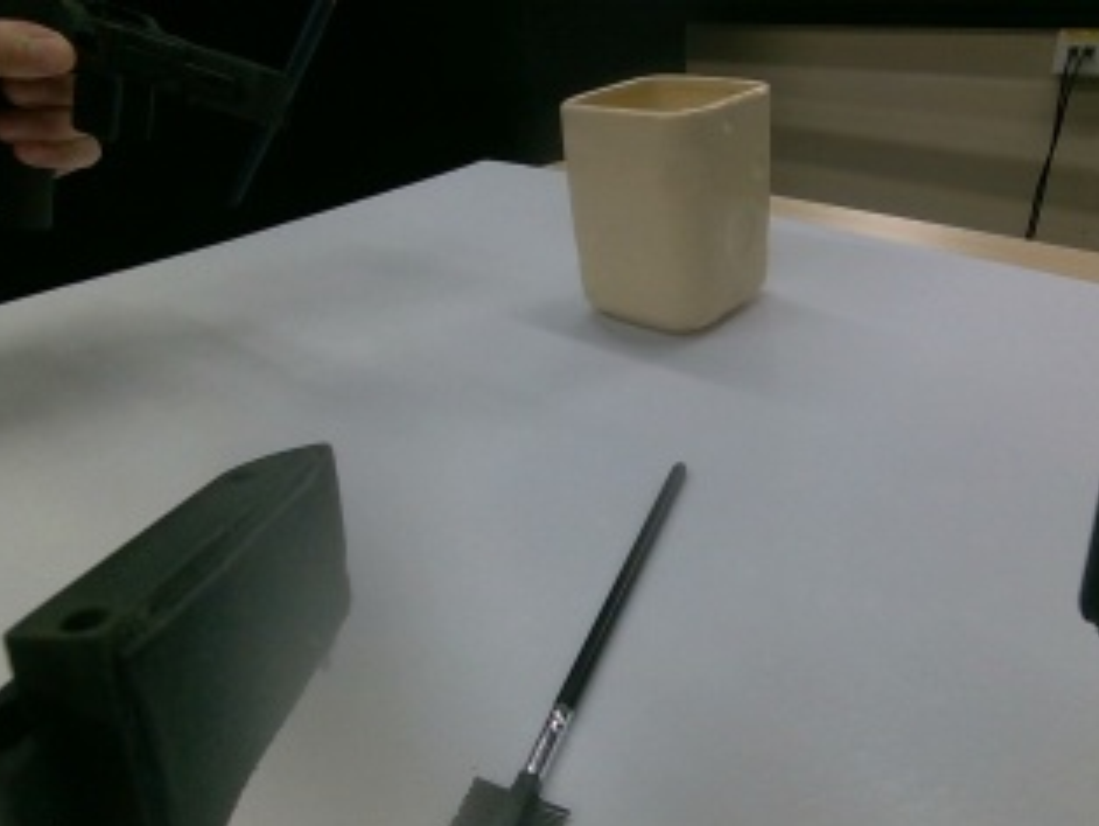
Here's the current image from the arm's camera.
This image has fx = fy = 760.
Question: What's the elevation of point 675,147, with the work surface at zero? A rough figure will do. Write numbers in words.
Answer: ten centimetres

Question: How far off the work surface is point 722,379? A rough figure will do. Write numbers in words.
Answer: zero centimetres

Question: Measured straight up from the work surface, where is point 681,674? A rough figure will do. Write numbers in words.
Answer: zero centimetres

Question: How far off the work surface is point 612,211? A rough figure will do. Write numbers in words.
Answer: six centimetres

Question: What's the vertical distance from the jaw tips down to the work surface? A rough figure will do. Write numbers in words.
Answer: eleven centimetres

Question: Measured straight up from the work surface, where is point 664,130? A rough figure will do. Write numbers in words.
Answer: ten centimetres

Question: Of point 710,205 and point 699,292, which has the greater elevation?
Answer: point 710,205

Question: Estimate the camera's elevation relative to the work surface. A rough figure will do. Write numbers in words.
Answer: eighteen centimetres

